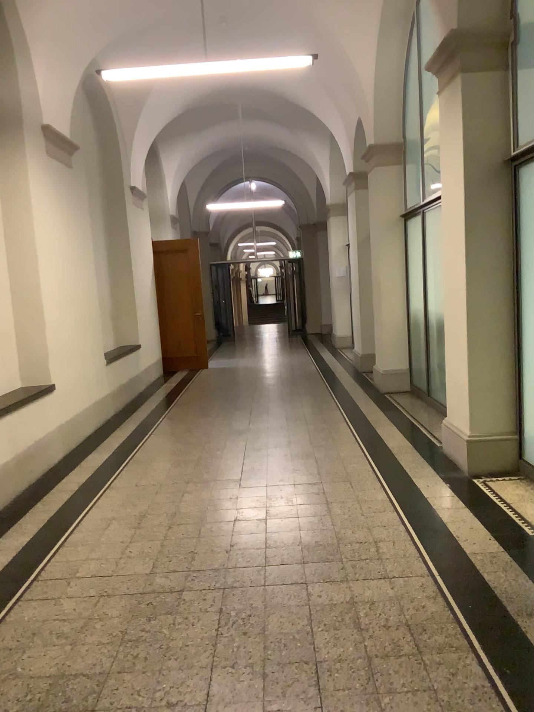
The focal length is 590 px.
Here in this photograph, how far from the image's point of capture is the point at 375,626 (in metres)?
2.47

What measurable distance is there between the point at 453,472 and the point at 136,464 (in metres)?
2.54

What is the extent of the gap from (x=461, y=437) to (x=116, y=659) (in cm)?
282

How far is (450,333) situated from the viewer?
175 inches

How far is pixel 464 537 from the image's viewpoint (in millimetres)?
3217

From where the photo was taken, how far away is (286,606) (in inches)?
105

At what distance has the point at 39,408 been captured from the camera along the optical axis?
4.77 meters

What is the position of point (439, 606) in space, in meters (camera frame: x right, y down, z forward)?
(0.75, 1.10, 2.58)

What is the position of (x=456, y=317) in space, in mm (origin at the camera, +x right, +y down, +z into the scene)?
(1376, -270, 4324)

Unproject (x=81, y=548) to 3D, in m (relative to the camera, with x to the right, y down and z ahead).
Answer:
(-1.08, 1.12, 3.41)

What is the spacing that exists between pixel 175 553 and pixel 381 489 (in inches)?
59.2

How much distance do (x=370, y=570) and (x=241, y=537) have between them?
813mm

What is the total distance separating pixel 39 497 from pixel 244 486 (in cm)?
146

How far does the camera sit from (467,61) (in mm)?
3988

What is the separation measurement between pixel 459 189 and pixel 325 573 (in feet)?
9.00

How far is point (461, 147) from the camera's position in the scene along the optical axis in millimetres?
4059

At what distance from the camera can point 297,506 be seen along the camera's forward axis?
3836mm

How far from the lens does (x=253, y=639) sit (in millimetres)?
2430

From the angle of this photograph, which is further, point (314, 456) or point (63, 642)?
point (314, 456)
